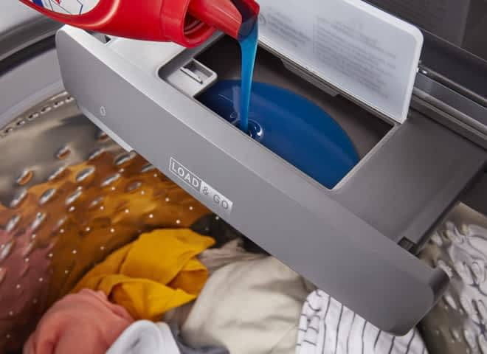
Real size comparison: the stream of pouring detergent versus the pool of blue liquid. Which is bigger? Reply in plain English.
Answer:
When the stream of pouring detergent is compared to the pool of blue liquid, the one with the greater longest dimension is the pool of blue liquid.
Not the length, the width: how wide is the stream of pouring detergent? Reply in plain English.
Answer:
Measured across, the stream of pouring detergent comes to 1.0 cm.
